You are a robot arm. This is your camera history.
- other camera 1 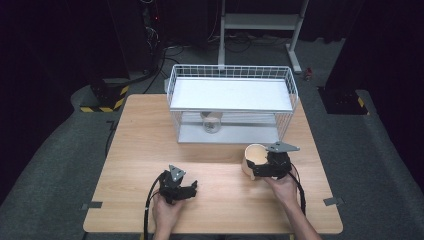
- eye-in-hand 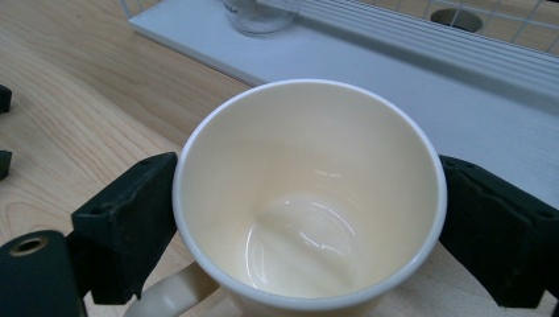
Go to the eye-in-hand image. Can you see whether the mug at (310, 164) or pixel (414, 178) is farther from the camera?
mug at (310, 164)
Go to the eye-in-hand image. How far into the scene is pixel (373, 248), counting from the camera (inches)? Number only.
4.7
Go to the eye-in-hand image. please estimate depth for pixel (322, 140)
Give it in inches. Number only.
5.0
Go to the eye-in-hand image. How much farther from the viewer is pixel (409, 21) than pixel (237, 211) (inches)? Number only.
5.1
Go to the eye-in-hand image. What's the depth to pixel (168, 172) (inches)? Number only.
3.4
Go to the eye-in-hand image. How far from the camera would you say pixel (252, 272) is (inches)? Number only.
5.2
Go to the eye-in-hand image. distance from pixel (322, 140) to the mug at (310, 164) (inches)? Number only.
0.6
